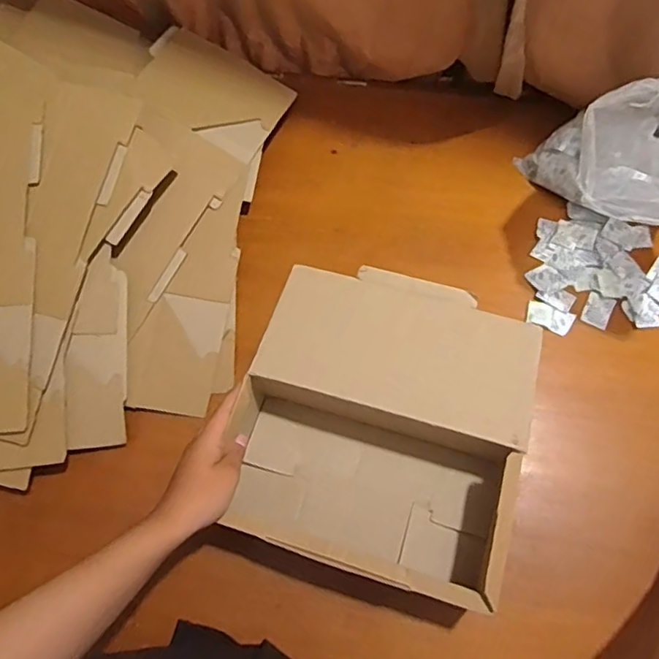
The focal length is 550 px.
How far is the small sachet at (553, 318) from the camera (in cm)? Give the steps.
Endpoints: (527, 309), (571, 326)
Physical size ≈ 5.5 cm
Apparent size = √((571 − 527)² + (326 − 309)²) = 47 px
Depth = focal length × physical size ÷ apparent size = 550 × 5.5 ÷ 47 = 64.4 cm
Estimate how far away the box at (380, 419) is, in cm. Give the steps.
Endpoints: (422, 279), (348, 572)
Physical size ≈ 30.5 cm
Apparent size = √((422 − 348)² + (572 − 279)²) = 302 px
Depth = focal length × physical size ÷ apparent size = 550 × 30.5 ÷ 302 = 55.5 cm
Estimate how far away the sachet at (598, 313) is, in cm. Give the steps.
Endpoints: (603, 296), (591, 326)
Physical size ≈ 3.7 cm
Apparent size = √((603 − 591)² + (326 − 296)²) = 32 px
Depth = focal length × physical size ÷ apparent size = 550 × 3.7 ÷ 32 = 63.6 cm
